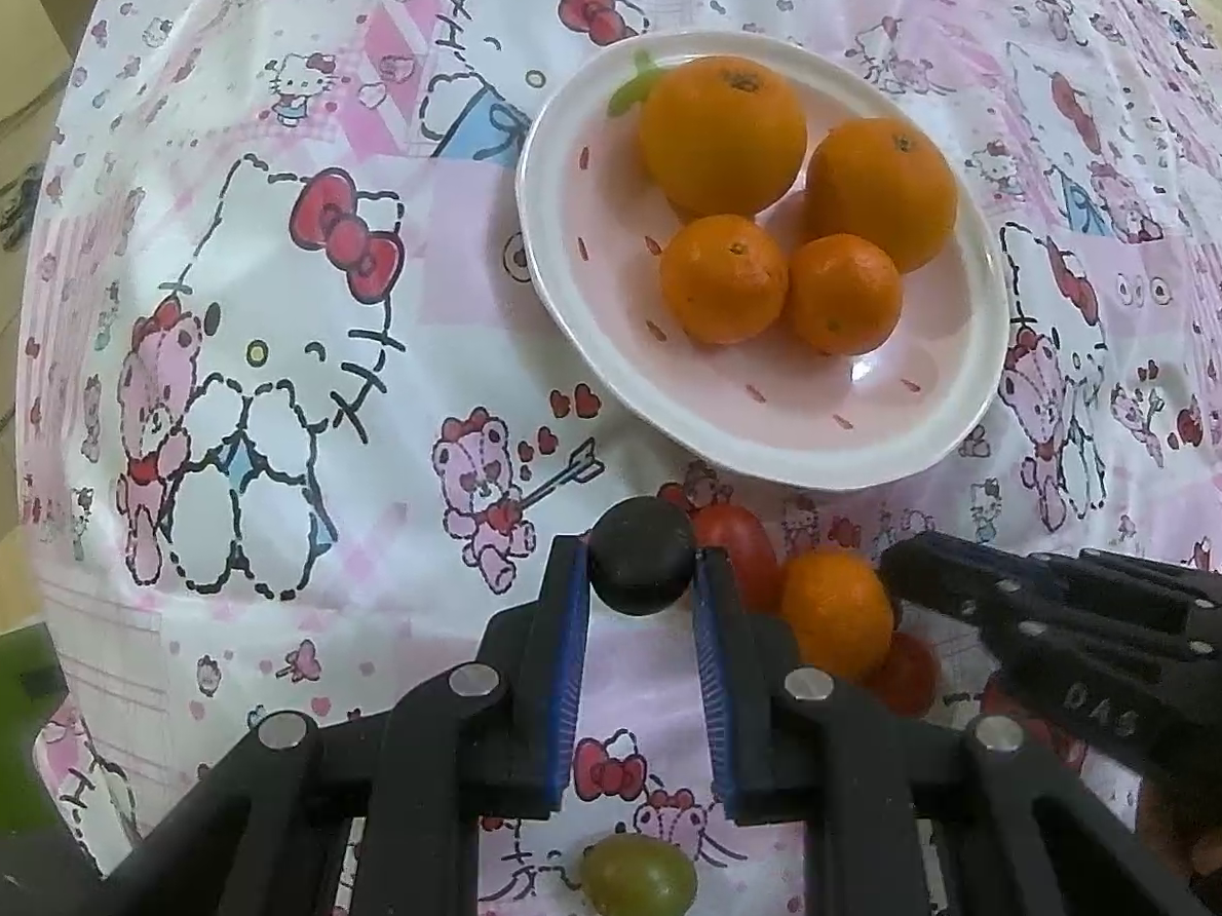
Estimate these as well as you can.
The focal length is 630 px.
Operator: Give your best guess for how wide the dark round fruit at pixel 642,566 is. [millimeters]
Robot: approx. 20 mm
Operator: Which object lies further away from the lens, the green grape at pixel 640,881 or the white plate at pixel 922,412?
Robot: the white plate
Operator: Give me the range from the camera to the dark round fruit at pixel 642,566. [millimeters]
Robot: approx. 114 mm
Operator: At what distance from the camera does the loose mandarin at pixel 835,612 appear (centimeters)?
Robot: approx. 16.8 cm
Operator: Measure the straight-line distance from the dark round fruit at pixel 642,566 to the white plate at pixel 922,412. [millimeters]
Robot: approx. 146 mm
